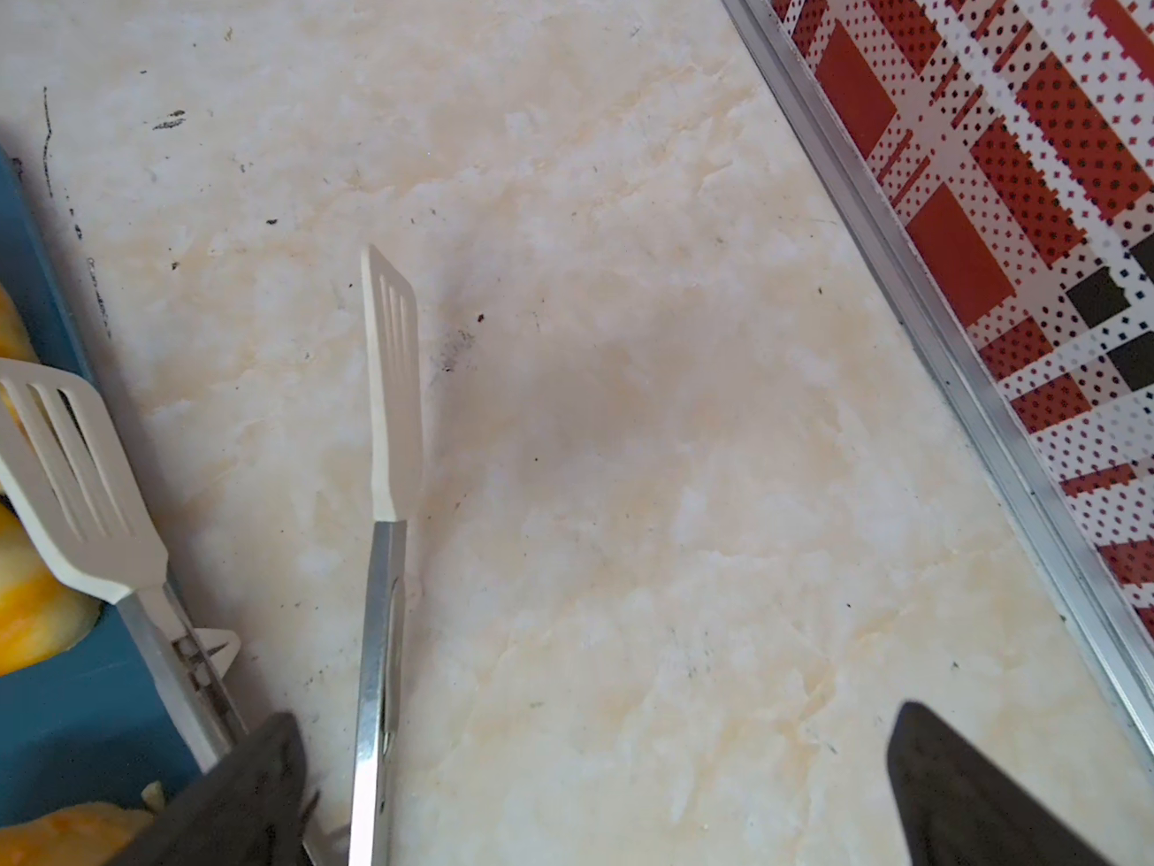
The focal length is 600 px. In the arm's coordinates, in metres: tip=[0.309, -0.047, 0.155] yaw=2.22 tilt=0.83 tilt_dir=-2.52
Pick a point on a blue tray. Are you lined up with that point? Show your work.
Blue tray: at (34, 741)
Where the gripper would land, going straight down: (570, 692)
Gap right in the picture ≈ -0.194 m
Gap up in the picture ≈ -0.014 m
Picture right, in the arm's axes = (cos(yaw), sin(yaw)) = (cos(2.22), sin(2.22)) = (-0.605, 0.797)
Picture up, in the arm's axes = (-sin(yaw), cos(yaw)) = (-0.797, -0.605)
Move = gap right * picture right + gap up * picture up = -0.194 * (-0.605, 0.797) + (-0.014) * (-0.797, -0.605) = (0.129, -0.146) m
Target = tip + move = (0.309, -0.047) + (0.129, -0.146) = (0.438, -0.193) m
Length of the move = sqrt(0.129^2 + (-0.146)^2) = 0.195 m
Lined up (within 0.02 m)? 0.195 >= 0.02, so no
